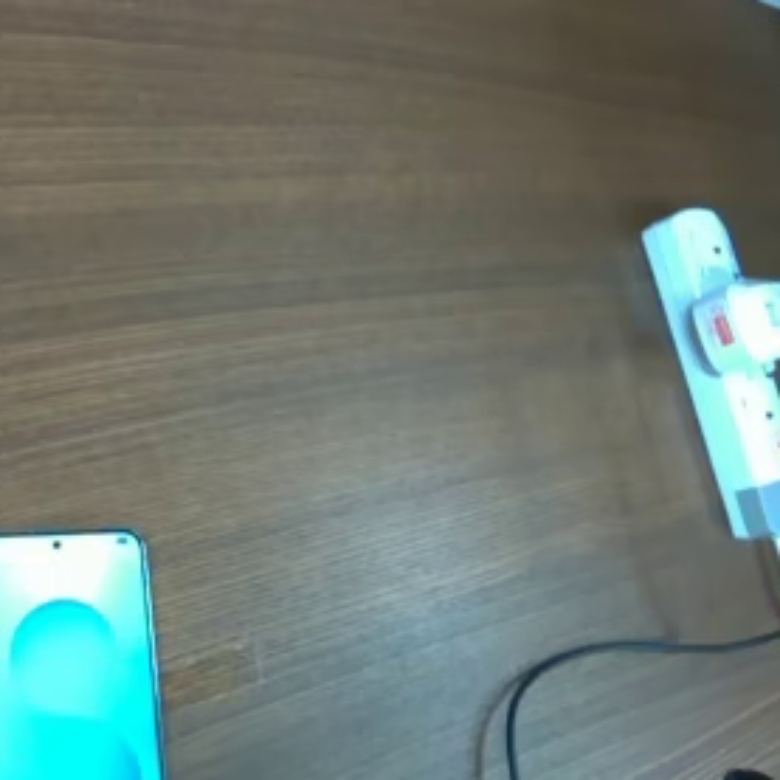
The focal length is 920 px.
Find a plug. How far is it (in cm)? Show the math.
Pixel: (753, 330)
Endpoints: (731, 286), (770, 371)
Span in pixels = √((770 - 731)² + (371 - 286)²) = 94 px
Physical span ≈ 5.4 cm
Depth = focal length · physical span / span in pixels = 920 · 5.4 / 94 = 52.9 cm
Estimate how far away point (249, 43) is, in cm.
44.7
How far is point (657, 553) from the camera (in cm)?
51.4
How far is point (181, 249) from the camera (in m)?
0.405
